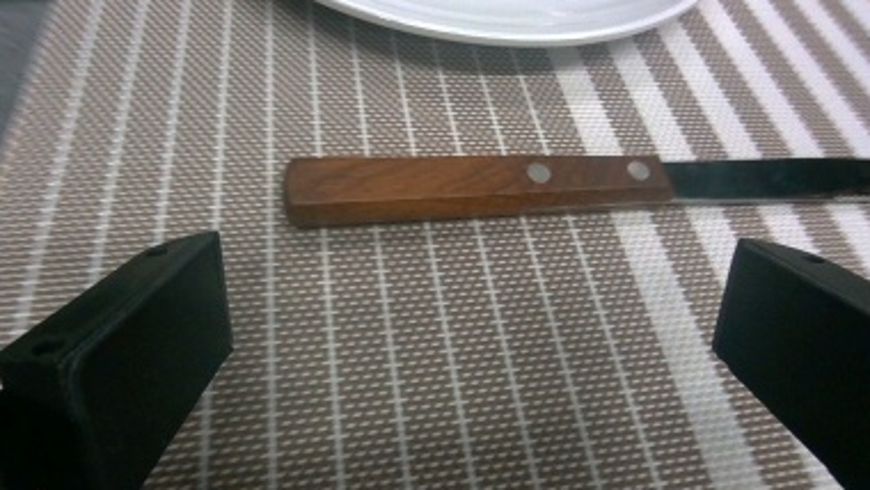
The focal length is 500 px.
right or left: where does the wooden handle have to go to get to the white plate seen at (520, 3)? right
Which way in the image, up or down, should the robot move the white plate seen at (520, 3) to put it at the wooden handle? down
